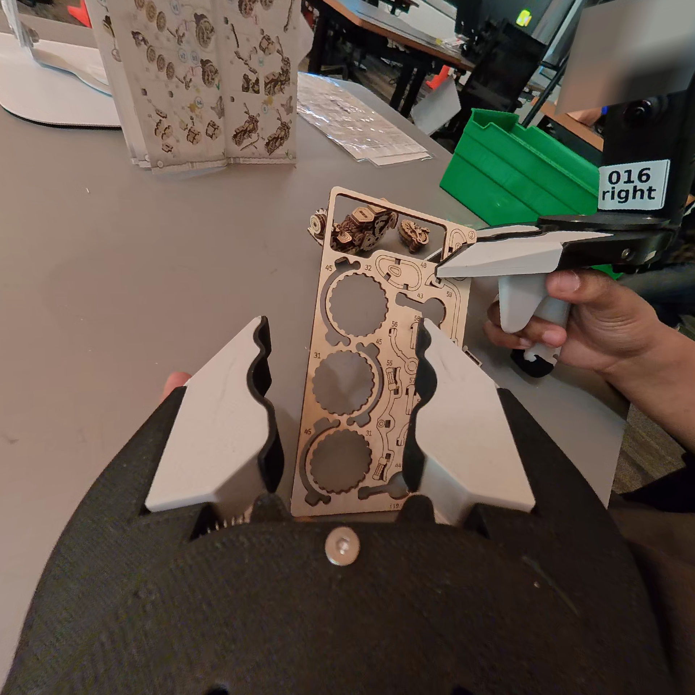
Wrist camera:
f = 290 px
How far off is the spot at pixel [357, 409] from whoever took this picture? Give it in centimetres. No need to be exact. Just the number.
14

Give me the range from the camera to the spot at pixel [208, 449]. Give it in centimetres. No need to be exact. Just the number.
7

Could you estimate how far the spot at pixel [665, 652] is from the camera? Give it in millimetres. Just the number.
160

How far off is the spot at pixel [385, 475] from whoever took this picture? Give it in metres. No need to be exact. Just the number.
0.15

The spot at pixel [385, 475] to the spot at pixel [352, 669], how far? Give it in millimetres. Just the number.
113

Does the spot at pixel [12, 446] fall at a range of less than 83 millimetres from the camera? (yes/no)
No.

